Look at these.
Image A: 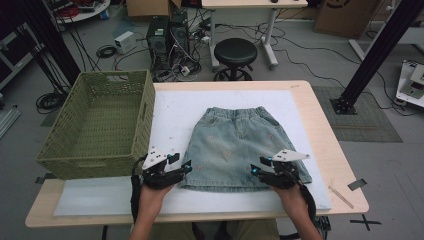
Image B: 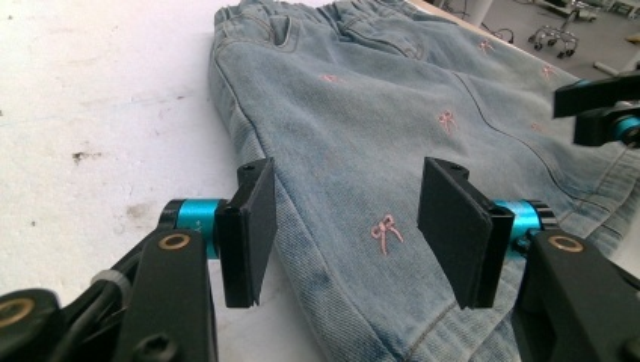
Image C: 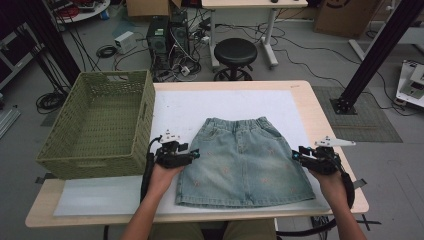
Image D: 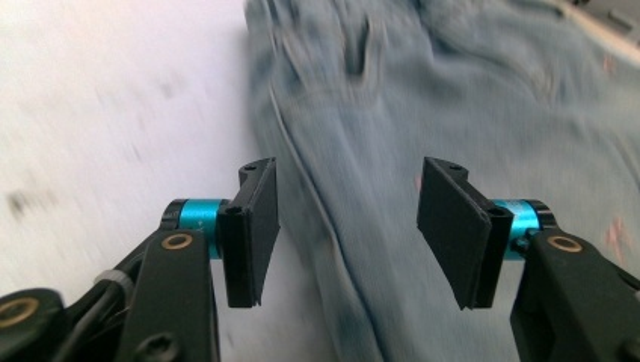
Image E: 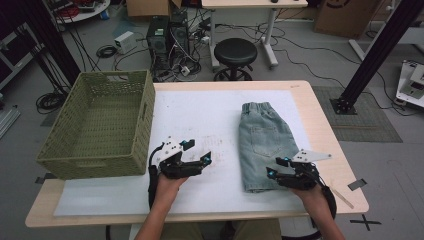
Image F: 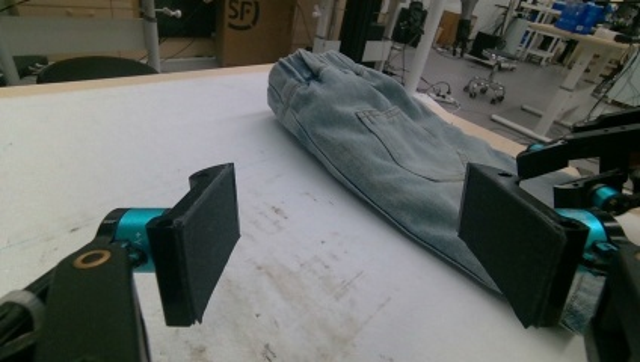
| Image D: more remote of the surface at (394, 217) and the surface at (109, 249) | the surface at (394, 217) |
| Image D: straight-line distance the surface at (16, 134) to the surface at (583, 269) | 7.4 inches |
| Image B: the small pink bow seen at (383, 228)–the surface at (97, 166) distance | 6.0 inches |
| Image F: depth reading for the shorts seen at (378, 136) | 11.2 inches |
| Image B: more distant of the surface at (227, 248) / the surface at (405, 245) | the surface at (405, 245) |
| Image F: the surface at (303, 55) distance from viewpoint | 12.2 inches |
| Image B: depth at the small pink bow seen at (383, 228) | 6.8 inches |
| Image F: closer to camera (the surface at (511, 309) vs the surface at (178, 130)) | the surface at (511, 309) |
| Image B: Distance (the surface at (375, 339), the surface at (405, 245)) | 2.5 inches |
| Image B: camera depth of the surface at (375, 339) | 4.5 inches |
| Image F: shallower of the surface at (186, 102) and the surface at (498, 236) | the surface at (498, 236) |
